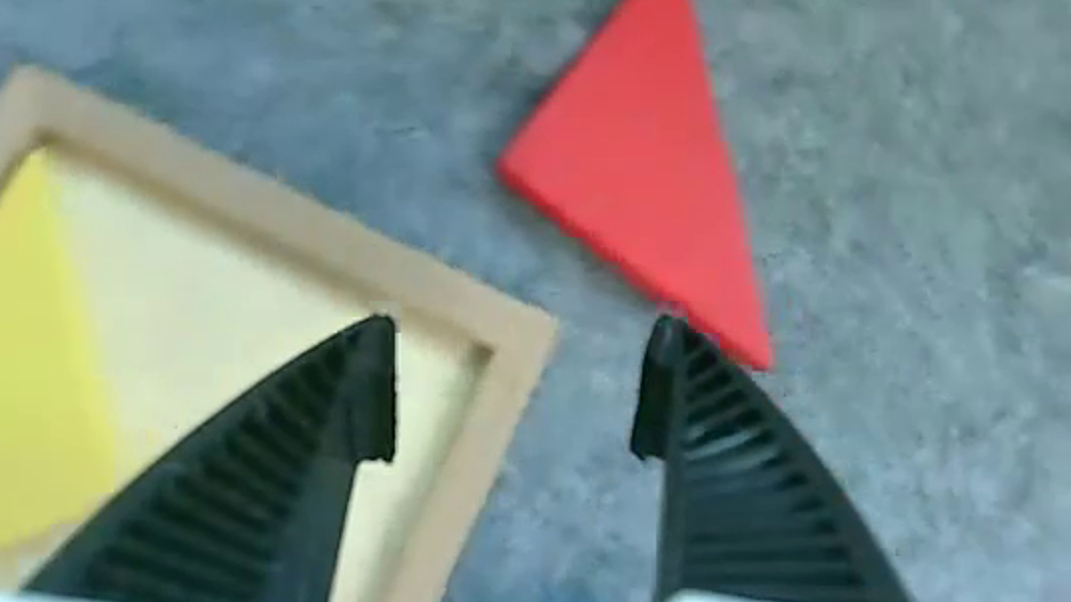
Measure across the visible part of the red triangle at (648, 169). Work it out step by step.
Real size ≈ 4.4 cm
Opposite edges: (525, 196), (727, 152)
Size in pixels = √((727 - 525)² + (196 - 152)²) = 207 px
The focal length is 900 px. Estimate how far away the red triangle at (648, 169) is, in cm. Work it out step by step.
Distance from the camera = focal length × real size / size in pixels = 900 × 4.4 / 207 = 19.1 cm
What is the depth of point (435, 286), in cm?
17.5
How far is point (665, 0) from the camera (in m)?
0.196
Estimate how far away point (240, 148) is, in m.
0.188
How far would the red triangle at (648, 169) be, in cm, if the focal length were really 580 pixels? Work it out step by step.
Distance from the camera = focal length × real size / size in pixels = 580 × 4.4 / 207 = 12.3 cm
